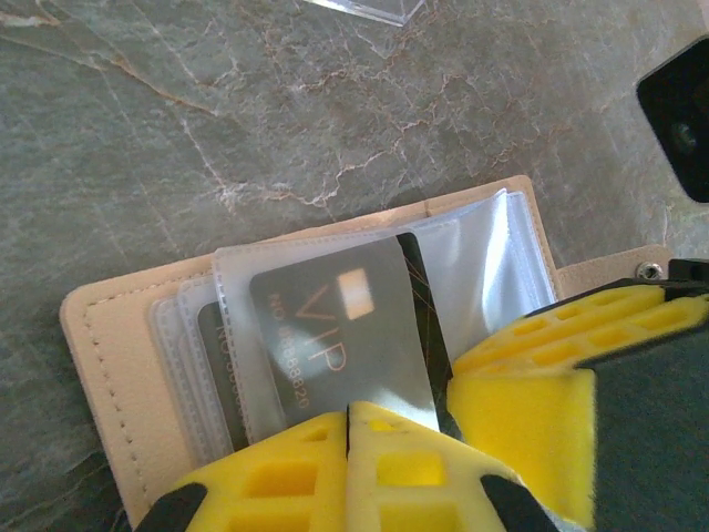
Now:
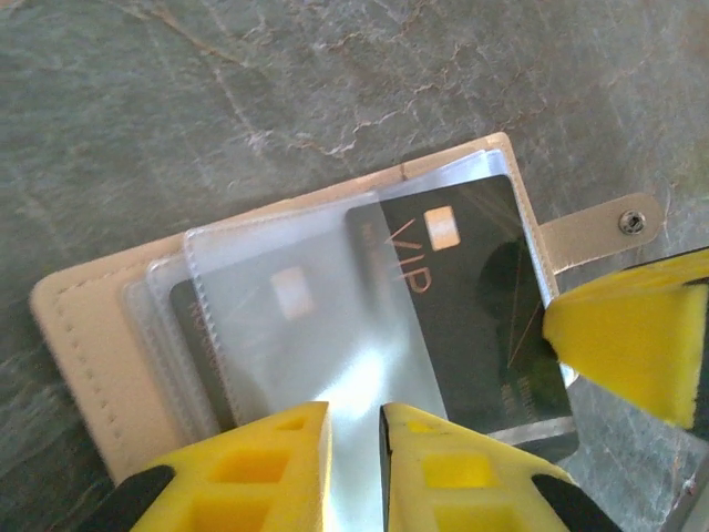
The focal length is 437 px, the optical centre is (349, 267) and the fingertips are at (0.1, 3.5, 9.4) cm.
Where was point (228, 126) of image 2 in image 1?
[197, 182]
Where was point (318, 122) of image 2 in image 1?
[297, 170]
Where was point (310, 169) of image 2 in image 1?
[289, 221]
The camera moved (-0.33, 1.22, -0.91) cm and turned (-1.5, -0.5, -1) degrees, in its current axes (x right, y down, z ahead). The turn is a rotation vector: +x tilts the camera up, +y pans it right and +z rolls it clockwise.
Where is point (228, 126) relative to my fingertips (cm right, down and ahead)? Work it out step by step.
Same point in image 1: (197, 182)
Lens distortion: small
Without the rotation = (197, 182) rotated by (1.5, 0.5, 1) degrees = (202, 168)
Disparity in y = 168 - 126 = 42 px
Pixels from centre = 168 - 267 = -99 px
Depth = (focal length × move down - pixels from centre × move ahead) / disparity = (437 × 1.22 - (-99) × (-0.91)) / 42 = (533.14 - 90.09) / 42 = 443.05 / 42 = 10.5 cm
Right of the camera = (x - centre x) × depth / focal length = (228 - 349) × 10.5 / 437 = -2.9 cm
Down from the camera = (y - centre y) × depth / focal length = (126 - 267) × 10.5 / 437 = -3.4 cm
Offset = (right, down, depth) - fingertips = (-2.9, -3.4, 10.5) - (0.1, 3.5, 9.4) = (-3.0, -6.9, 1.1) cm
Between the fingers? no
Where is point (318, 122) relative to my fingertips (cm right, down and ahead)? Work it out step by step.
Same point in image 1: (297, 170)
Lens distortion: small
Without the rotation = (297, 170) rotated by (1.5, 0.5, 1) degrees = (302, 157)
Disparity in y = 157 - 122 = 35 px
Pixels from centre = 157 - 267 = -110 px
Depth = (focal length × move down - pixels from centre × move ahead) / disparity = (437 × 1.22 - (-110) × (-0.91)) / 35 = (533.14 - 100.1) / 35 = 433.04 / 35 = 12.4 cm
Right of the camera = (x - centre x) × depth / focal length = (318 - 349) × 12.4 / 437 = -0.9 cm
Down from the camera = (y - centre y) × depth / focal length = (122 - 267) × 12.4 / 437 = -4.1 cm
Offset = (right, down, depth) - fingertips = (-0.9, -4.1, 12.4) - (0.1, 3.5, 9.4) = (-1.0, -7.6, 3.0) cm
Between the fingers? no
